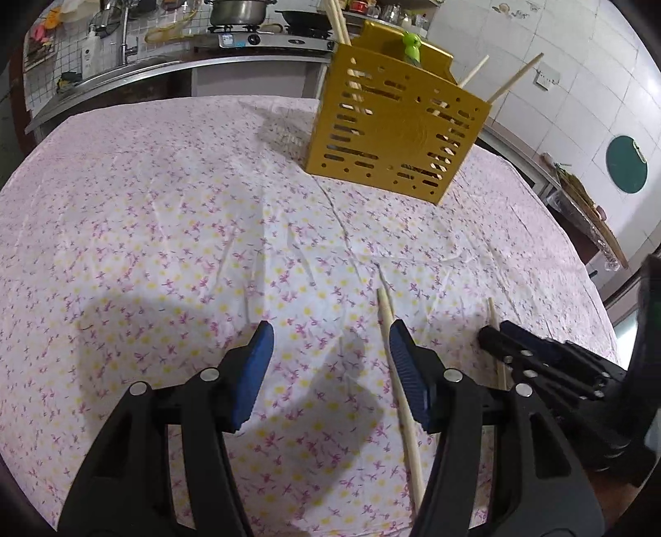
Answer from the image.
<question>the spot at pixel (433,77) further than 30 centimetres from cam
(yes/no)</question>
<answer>No</answer>
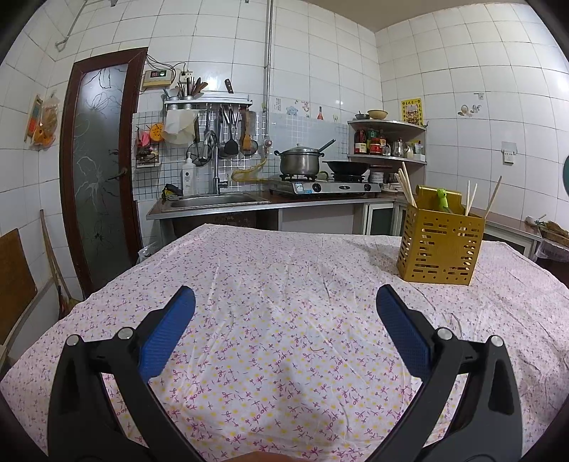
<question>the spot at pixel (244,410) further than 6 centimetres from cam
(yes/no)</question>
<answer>Yes</answer>
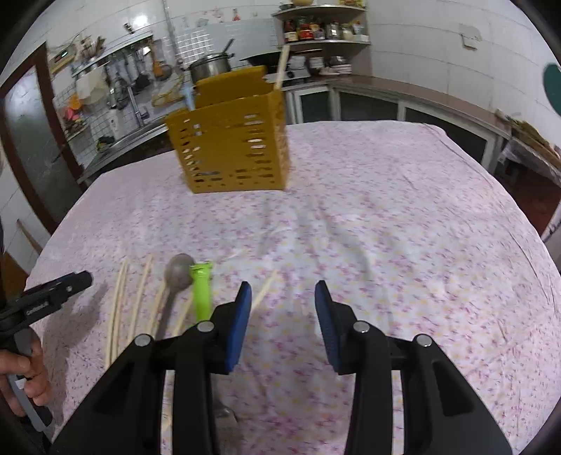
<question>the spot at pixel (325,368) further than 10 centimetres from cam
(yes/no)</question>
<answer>Yes</answer>
